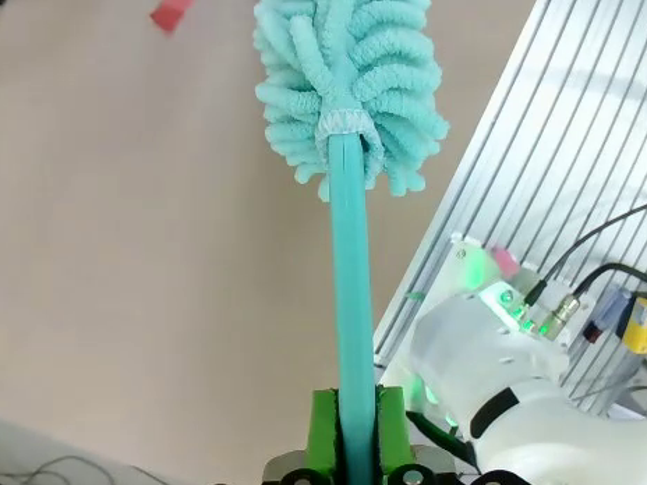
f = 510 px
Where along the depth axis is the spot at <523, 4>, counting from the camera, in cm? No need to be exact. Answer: The depth of the spot at <523, 4> is 36 centimeters.
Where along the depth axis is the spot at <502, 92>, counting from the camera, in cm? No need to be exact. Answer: The depth of the spot at <502, 92> is 52 centimeters.
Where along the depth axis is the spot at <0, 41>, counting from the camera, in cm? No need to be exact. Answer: The depth of the spot at <0, 41> is 32 centimeters.
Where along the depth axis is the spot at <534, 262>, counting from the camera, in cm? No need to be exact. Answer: The depth of the spot at <534, 262> is 60 centimeters.
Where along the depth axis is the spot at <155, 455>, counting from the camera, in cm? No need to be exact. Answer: The depth of the spot at <155, 455> is 47 centimeters.
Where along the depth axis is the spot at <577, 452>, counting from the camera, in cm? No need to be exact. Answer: The depth of the spot at <577, 452> is 34 centimeters.
